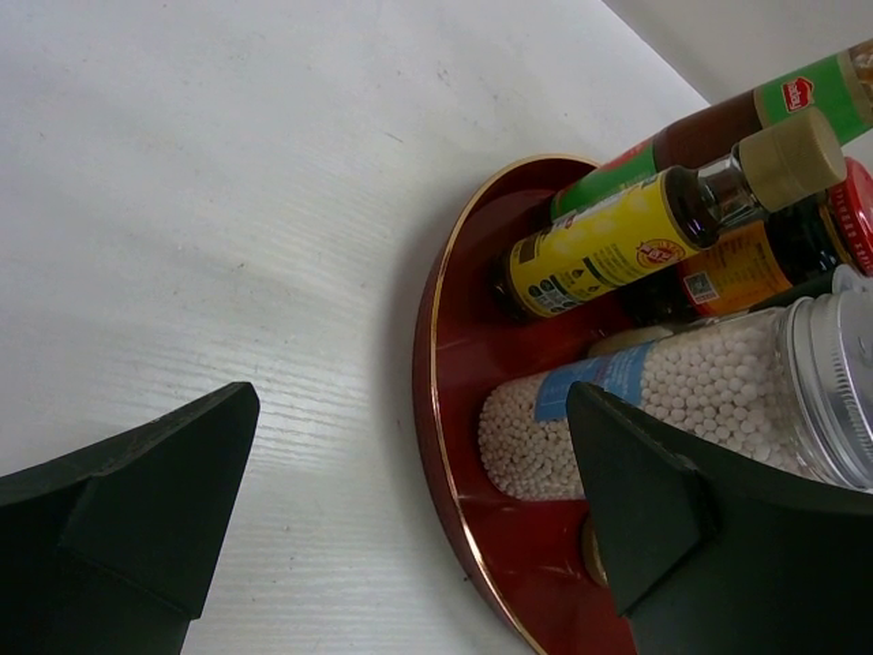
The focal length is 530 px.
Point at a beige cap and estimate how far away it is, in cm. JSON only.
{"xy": [793, 160], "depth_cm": 17.8}
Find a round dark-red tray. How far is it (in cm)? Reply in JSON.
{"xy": [516, 549], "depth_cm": 25.0}
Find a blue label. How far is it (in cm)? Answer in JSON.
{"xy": [617, 374], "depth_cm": 19.5}
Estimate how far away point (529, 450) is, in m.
0.23
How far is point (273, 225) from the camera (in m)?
0.22
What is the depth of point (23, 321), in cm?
16.3
